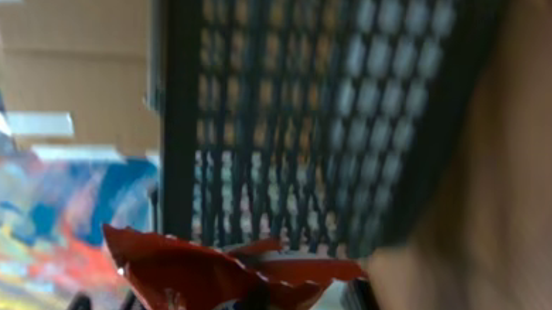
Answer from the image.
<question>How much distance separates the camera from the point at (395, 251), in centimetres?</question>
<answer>55.5 cm.</answer>
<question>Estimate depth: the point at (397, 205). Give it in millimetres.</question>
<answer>490 mm.</answer>
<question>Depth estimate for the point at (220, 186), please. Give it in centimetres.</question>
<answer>41.6 cm.</answer>
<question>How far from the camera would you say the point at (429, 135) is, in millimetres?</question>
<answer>446 mm.</answer>
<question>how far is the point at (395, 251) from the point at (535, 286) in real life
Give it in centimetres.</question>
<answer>22.3 cm.</answer>
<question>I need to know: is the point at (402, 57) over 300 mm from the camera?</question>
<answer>Yes.</answer>
